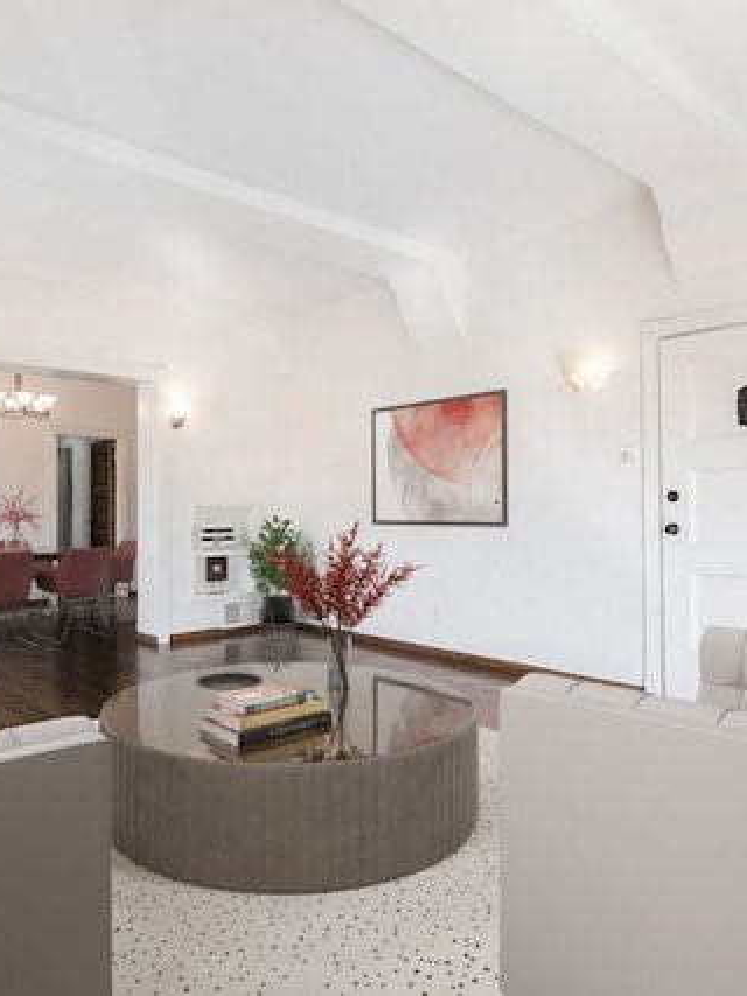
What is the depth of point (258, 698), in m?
2.46
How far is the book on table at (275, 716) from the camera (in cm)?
242.4
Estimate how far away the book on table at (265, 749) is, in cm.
233.2
